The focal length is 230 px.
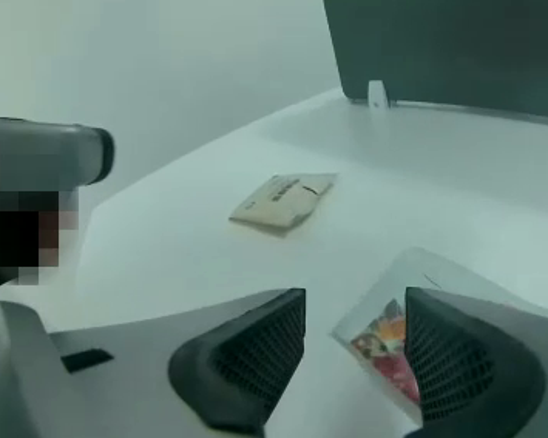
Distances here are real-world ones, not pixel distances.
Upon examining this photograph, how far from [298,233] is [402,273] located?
0.100 metres

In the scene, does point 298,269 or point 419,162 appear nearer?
point 298,269

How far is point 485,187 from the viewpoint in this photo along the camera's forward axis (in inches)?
6.01

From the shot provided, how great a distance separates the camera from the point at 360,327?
0.127m

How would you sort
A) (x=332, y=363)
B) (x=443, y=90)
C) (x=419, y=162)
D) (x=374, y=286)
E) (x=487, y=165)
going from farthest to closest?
(x=443, y=90), (x=419, y=162), (x=487, y=165), (x=374, y=286), (x=332, y=363)

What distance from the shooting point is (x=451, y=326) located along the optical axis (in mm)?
63

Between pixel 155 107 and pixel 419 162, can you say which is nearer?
pixel 419 162

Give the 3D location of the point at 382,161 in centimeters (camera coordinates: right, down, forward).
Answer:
(12.6, -6.8, 25.0)

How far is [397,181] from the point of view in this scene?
21.3 cm

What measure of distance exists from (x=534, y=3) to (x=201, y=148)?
681 millimetres

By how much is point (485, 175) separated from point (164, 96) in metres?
1.128

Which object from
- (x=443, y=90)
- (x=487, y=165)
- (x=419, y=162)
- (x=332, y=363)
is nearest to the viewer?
(x=332, y=363)

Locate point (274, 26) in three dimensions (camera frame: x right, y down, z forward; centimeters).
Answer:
(-6.1, -86.9, 88.4)

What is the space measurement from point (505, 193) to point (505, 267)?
8.3 cm

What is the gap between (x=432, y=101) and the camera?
294 mm

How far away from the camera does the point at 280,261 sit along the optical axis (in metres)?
0.200

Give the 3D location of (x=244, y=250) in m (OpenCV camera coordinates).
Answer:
(-0.027, 0.029, 0.228)

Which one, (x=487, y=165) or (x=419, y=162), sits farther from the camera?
(x=419, y=162)

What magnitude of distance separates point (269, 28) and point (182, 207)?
39.22 inches

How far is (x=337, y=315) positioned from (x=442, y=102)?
1.210 feet

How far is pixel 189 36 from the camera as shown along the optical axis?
0.841 metres

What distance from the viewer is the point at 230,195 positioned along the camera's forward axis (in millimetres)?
324

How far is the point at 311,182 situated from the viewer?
261 mm
